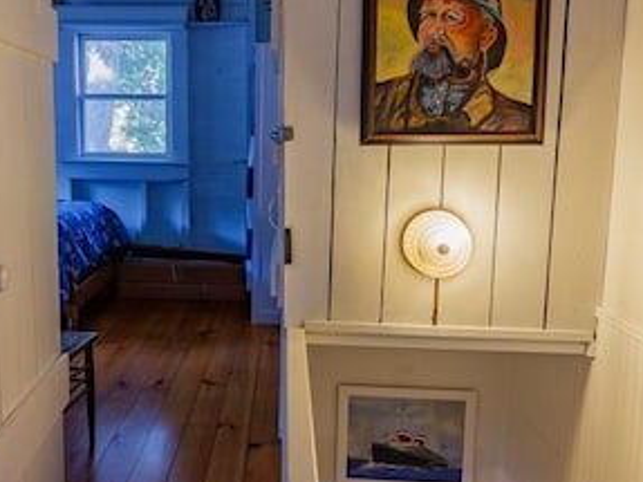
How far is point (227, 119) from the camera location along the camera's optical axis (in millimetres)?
5205

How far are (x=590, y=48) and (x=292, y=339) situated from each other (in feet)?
3.71

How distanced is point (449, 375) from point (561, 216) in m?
0.86

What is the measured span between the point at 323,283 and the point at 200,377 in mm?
1629

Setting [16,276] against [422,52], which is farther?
[422,52]

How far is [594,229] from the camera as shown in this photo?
1.97 m

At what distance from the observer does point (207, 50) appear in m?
5.10

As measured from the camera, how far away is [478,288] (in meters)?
1.99

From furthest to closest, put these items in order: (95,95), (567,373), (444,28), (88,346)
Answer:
(95,95) > (88,346) > (567,373) > (444,28)

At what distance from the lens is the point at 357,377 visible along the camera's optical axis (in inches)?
99.4

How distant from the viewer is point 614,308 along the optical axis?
6.34 ft

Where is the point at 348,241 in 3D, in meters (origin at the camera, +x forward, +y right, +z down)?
(1.96, 0.07, 0.00)

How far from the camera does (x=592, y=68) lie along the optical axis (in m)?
1.87

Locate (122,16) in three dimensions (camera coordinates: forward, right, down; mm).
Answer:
(4977, -1587, -1776)

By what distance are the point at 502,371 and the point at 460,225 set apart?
88 cm

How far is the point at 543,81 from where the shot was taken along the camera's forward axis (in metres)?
1.88

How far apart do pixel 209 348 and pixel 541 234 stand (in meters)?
2.38

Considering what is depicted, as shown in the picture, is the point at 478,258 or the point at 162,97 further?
the point at 162,97

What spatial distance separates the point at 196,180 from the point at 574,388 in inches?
147

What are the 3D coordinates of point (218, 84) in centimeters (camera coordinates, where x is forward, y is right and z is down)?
(516, -84, -126)

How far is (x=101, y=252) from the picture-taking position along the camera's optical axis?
15.0ft

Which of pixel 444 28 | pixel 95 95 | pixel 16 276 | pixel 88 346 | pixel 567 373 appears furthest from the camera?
pixel 95 95

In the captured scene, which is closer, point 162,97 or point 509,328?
point 509,328
